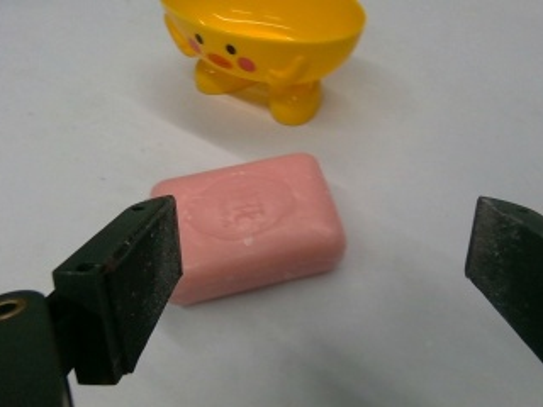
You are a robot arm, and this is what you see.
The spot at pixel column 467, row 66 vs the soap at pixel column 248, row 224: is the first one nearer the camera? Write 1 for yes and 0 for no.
0
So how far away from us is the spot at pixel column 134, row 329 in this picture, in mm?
77 mm or so.
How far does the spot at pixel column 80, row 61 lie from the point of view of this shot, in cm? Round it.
28 cm or so.
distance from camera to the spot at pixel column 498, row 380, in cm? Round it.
The depth is 13 cm.
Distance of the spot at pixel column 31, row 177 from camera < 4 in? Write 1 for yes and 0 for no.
0
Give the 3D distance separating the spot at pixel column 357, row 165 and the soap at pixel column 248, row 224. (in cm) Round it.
Estimated: 8 cm.
